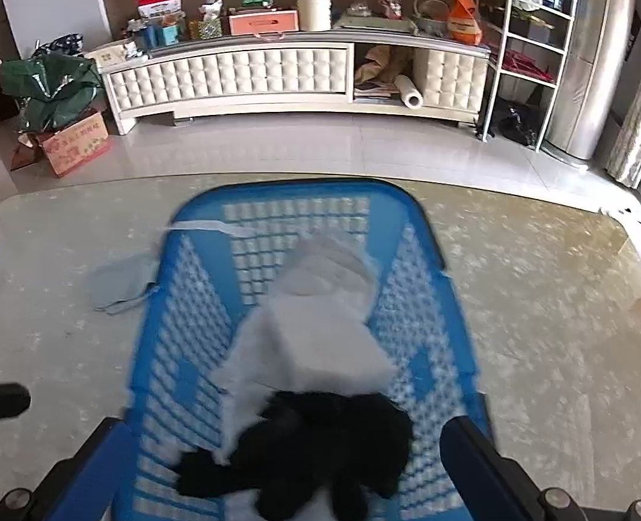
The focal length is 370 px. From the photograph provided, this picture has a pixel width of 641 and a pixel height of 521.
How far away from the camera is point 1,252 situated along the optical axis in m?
0.426

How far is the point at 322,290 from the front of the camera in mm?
289

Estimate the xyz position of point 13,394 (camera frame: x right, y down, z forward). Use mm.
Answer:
(-121, 48, 100)

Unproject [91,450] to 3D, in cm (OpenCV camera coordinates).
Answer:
(-5.8, 4.7, 7.1)

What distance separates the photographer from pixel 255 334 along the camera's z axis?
0.268 meters

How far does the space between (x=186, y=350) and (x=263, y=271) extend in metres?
0.112

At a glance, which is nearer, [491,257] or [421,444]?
[421,444]

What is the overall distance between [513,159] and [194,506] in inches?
65.91

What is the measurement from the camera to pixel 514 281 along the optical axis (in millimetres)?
384

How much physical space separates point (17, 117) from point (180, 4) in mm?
2139

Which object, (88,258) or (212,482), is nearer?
(212,482)

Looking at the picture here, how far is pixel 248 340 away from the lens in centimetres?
26.9

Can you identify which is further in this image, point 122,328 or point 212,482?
point 122,328

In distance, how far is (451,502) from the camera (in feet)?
0.507

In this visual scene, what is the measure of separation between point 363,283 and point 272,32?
53.61 inches

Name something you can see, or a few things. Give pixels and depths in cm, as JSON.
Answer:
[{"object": "black plush toy", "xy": [315, 456], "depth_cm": 18.3}]

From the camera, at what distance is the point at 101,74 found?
1.292 meters

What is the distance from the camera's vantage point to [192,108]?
59.30 inches
